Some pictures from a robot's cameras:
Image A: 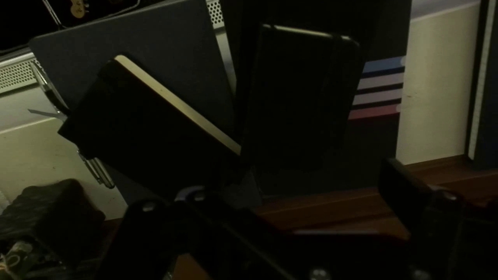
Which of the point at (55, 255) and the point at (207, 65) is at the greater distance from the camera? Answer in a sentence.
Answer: That would be the point at (55, 255).
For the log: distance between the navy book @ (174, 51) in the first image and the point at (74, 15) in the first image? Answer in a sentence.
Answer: It comes to 119.9 centimetres.
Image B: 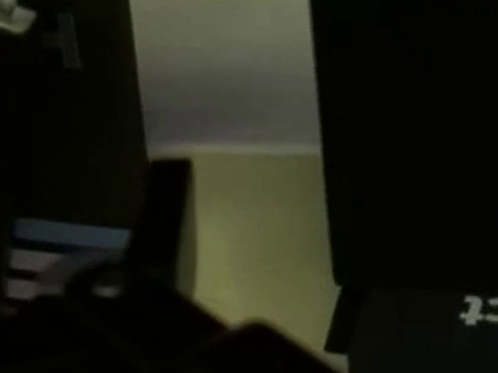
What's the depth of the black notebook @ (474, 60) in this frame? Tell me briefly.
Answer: 18.2 centimetres.
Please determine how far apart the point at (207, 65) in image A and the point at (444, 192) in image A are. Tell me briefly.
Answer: Straight line: 17.5 centimetres.
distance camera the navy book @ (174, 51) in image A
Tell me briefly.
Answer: Roughly 21.9 centimetres from the viewpoint.
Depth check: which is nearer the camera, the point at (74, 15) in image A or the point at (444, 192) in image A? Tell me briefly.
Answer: Closer: the point at (444, 192) in image A
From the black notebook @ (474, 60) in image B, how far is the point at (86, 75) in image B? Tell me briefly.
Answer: Estimated: 9.8 centimetres.
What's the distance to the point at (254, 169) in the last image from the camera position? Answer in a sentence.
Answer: The point at (254, 169) in the last image sits about 25.9 centimetres away.
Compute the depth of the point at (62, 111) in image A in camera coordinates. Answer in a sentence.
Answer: I'd estimate 23.7 centimetres.
